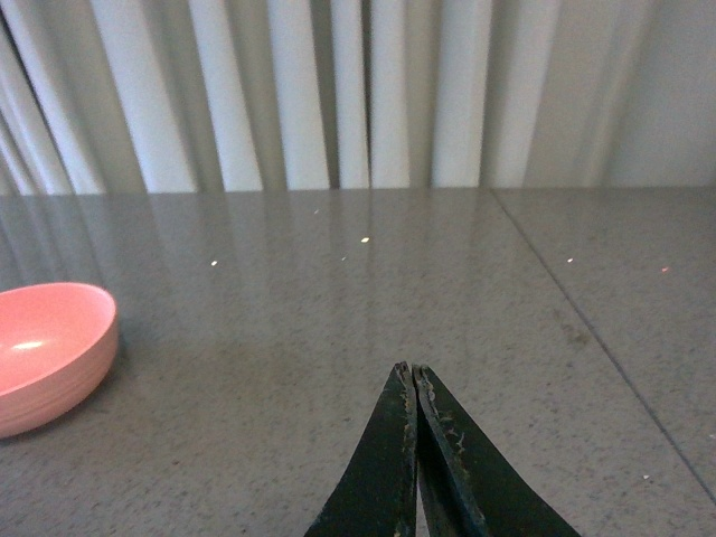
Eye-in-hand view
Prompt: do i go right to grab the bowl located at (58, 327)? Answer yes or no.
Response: no

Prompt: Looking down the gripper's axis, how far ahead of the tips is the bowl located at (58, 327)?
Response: 8.7 in

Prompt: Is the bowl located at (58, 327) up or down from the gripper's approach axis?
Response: down

